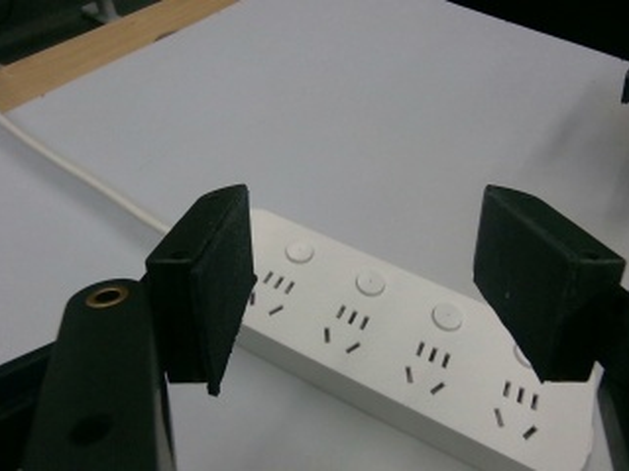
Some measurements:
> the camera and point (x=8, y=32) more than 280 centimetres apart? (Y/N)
N
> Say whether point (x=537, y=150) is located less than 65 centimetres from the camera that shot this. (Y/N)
Y
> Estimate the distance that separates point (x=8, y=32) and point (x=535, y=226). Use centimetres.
215 centimetres
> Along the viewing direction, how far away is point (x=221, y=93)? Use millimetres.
374 millimetres
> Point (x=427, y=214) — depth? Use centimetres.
29 centimetres
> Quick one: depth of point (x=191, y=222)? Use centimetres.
9 centimetres
